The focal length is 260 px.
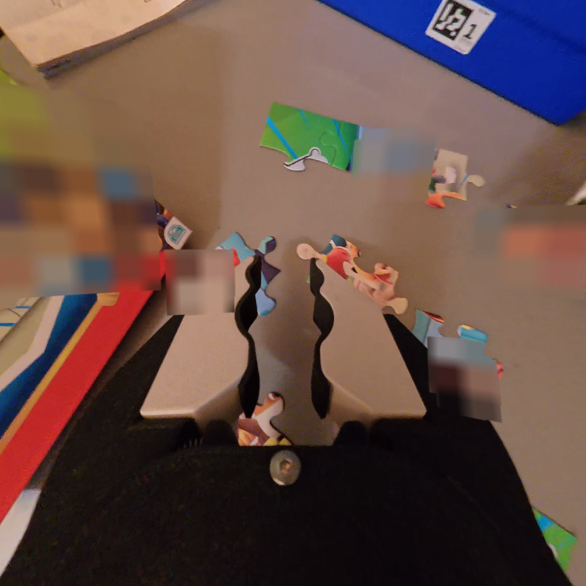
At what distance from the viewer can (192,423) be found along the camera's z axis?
0.205 ft

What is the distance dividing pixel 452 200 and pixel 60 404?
29.1cm

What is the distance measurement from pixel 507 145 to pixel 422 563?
312mm

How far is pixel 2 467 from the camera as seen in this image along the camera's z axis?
0.381 feet

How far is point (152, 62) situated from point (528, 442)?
15.69 inches

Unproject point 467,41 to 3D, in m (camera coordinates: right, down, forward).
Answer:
(0.146, -0.211, 0.218)

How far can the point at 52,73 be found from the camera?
19.3cm

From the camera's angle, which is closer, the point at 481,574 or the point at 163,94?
the point at 481,574

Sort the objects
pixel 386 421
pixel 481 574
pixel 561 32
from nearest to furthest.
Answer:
pixel 481 574
pixel 386 421
pixel 561 32

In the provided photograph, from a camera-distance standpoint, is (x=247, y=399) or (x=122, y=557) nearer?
(x=122, y=557)

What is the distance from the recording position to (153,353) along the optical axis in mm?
79

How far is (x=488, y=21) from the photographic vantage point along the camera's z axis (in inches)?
7.95

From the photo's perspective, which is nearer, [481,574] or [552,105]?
[481,574]

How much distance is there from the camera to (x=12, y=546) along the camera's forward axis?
0.454ft

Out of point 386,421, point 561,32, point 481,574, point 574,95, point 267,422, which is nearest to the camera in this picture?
point 481,574

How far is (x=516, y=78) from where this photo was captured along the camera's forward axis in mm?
226

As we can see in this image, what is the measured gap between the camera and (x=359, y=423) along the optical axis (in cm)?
6.2

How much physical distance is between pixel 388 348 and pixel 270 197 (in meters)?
0.153

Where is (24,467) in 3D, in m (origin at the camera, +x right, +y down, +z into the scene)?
(-0.127, 0.082, 0.123)

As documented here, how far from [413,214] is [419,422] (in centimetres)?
18.5

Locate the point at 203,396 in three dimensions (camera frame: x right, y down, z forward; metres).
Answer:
(-0.023, 0.027, 0.067)

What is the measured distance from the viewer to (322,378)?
2.96 inches

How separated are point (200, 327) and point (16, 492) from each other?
0.438 feet
